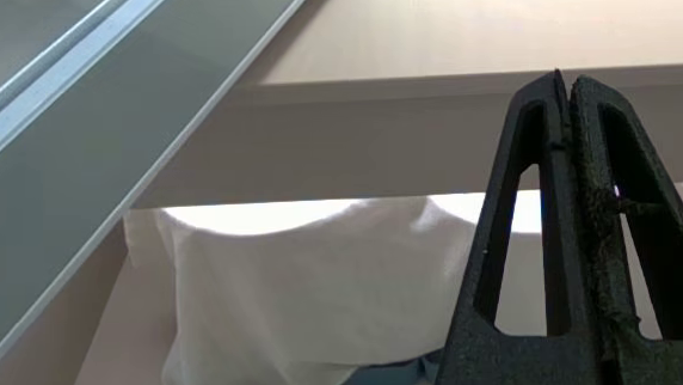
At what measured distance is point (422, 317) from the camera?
740 millimetres

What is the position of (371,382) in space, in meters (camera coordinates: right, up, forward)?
(0.035, -0.196, 0.829)

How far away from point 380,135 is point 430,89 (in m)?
0.05

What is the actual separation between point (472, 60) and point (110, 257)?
0.70 metres

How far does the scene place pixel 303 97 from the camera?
438mm

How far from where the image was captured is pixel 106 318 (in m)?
0.99

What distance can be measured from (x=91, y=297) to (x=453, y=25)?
0.66 meters

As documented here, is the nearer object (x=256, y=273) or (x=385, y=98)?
(x=385, y=98)

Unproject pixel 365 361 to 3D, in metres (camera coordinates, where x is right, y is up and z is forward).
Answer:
(0.028, -0.167, 0.795)

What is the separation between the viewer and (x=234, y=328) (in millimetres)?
777

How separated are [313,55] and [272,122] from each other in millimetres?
44

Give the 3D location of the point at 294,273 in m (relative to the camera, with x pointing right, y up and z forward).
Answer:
(-0.039, -0.072, 0.730)

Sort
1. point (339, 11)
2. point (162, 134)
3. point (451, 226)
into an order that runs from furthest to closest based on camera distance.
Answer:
point (451, 226) → point (339, 11) → point (162, 134)

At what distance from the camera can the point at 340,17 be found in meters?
0.47

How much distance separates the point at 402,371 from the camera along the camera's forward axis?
81.8 cm

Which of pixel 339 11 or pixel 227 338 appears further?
pixel 227 338

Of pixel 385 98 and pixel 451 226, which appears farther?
pixel 451 226

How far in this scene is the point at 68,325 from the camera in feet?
3.04

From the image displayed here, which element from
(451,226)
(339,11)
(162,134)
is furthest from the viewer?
(451,226)

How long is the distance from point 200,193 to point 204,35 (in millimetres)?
139

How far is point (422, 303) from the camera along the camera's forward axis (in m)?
0.73

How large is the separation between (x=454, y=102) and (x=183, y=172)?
0.17 m

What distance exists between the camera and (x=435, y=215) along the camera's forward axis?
26.81 inches
